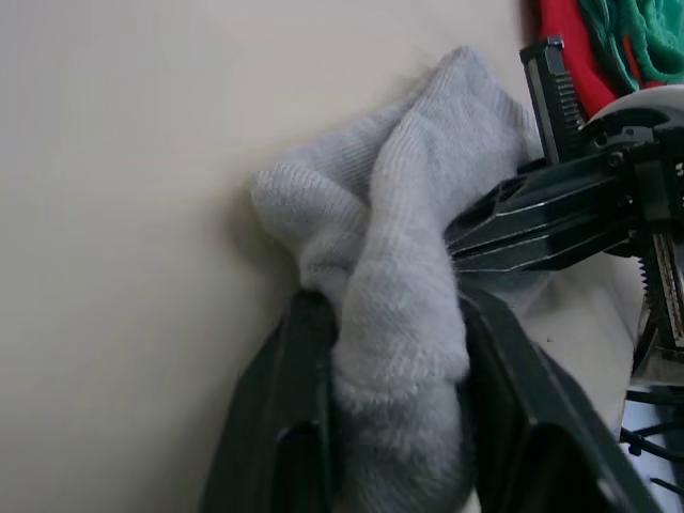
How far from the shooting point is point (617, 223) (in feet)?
0.418

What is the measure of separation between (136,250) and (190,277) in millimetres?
11

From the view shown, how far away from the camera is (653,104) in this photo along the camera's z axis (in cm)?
13.6

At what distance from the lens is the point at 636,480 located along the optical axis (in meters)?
0.055

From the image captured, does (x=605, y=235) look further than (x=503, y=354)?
Yes

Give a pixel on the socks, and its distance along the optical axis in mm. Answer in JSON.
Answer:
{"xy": [406, 322], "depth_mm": 63}

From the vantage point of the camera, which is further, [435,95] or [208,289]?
[435,95]

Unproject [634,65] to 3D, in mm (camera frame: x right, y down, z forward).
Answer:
(184, -117, 257)

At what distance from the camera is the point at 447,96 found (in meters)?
0.122

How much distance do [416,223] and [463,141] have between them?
2.19 inches

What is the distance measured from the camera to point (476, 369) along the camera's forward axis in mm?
66

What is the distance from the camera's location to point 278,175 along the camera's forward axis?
0.083 meters

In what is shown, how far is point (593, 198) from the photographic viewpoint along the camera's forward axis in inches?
4.74

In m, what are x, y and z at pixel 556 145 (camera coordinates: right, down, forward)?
(0.070, -0.035, 0.133)

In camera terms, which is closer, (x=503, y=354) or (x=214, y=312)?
(x=503, y=354)

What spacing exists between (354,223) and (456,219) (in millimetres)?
38

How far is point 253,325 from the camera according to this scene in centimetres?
8.9

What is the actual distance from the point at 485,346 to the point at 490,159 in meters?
0.078
